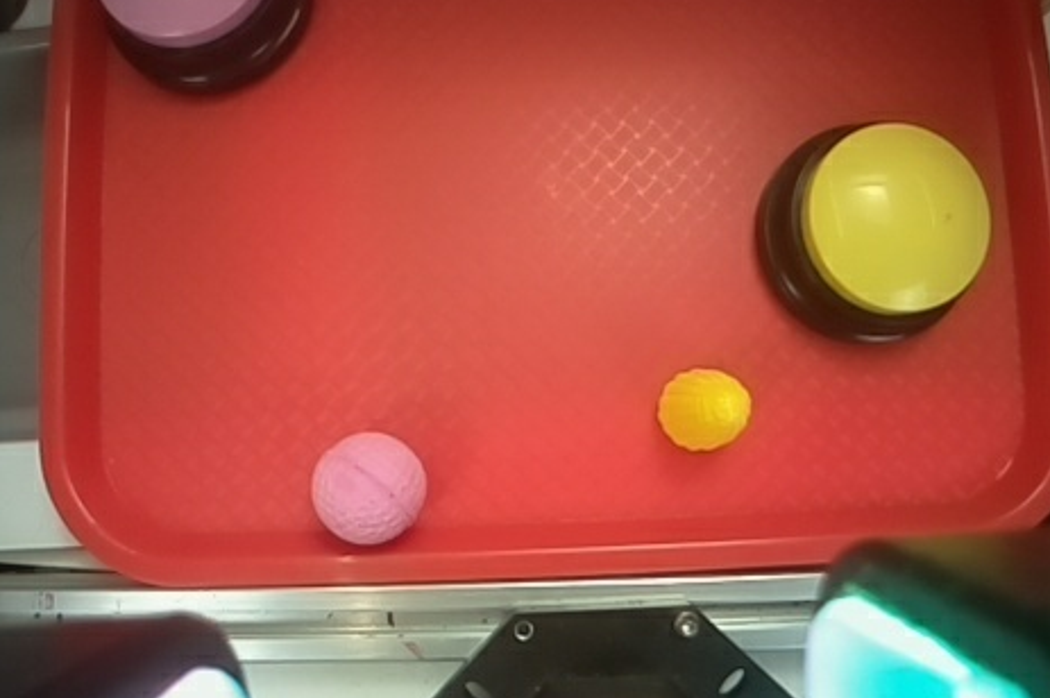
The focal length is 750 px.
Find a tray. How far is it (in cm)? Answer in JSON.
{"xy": [531, 180], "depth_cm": 30.1}
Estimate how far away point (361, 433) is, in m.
0.276
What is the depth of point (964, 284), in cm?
27.4
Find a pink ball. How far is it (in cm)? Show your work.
Location: (368, 488)
Endpoints: (322, 523), (413, 455)
Size in pixels = √((413 − 322)² + (523 − 455)²) = 114 px
Real size ≈ 4.0 cm
Distance from the camera = focal length × real size ÷ size in pixels = 750 × 4.0 ÷ 114 = 26.3 cm
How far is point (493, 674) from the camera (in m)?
0.269
